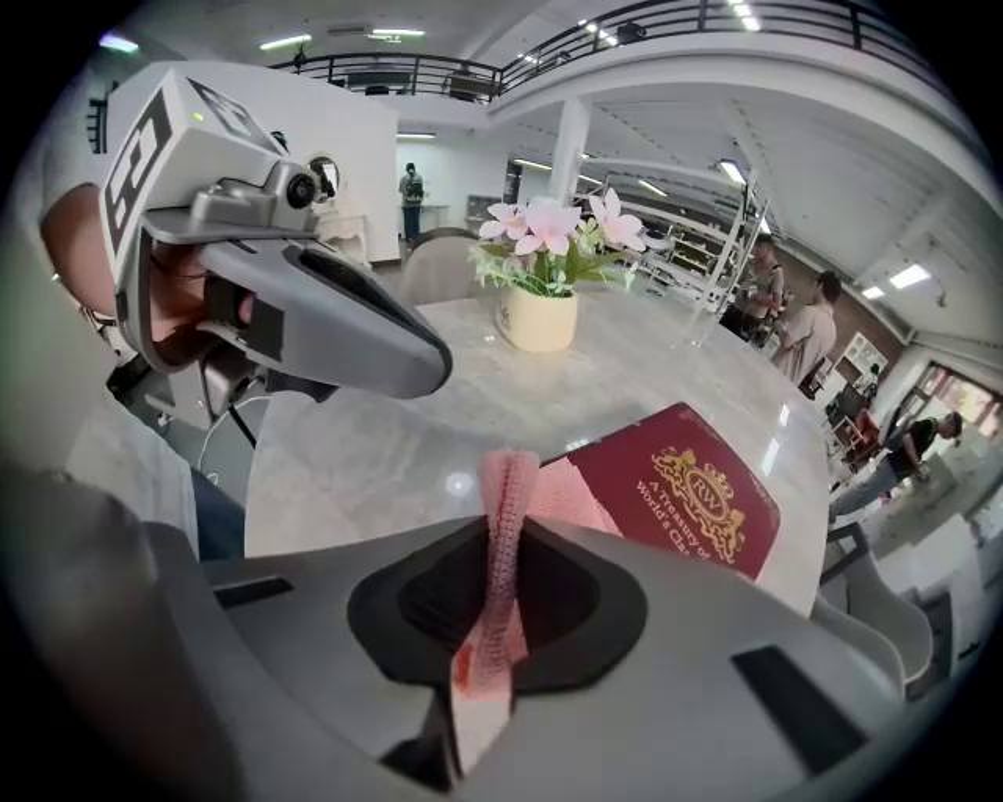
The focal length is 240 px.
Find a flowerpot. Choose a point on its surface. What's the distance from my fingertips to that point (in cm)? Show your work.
Where the fingertips would meet: pixel (490, 510), depth ≈ 10.7 cm
Flowerpot: pixel (538, 325), depth ≈ 29.7 cm
Forward = object depth - fingertip depth = 29.7 - 10.7 = 19.0 cm
Right of the fingertips ≈ 5.0 cm
Down from the fingertips ≈ -14.9 cm
Total distance = sqrt(forward^2 + right^2 + down^2) = sqrt(19.0^2 + 5.0^2 + (-14.9)^2) = 24.7 cm
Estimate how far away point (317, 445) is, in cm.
17.8
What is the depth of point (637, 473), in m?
0.15
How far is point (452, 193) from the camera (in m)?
3.50
